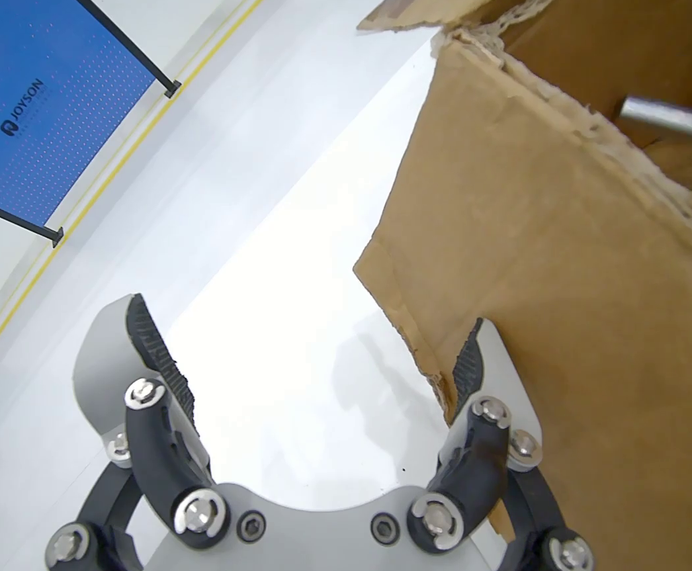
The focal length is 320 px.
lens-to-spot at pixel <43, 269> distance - 206.8 centimetres.
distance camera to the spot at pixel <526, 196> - 8.8 centimetres.
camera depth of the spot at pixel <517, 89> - 8.3 centimetres.
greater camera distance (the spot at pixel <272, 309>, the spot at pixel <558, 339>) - The spot at pixel <272, 309>.
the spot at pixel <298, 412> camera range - 25.3 centimetres.
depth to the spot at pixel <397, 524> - 6.4 centimetres.
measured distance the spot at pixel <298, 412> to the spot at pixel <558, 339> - 20.8 centimetres.
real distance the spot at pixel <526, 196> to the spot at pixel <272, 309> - 24.9 centimetres.
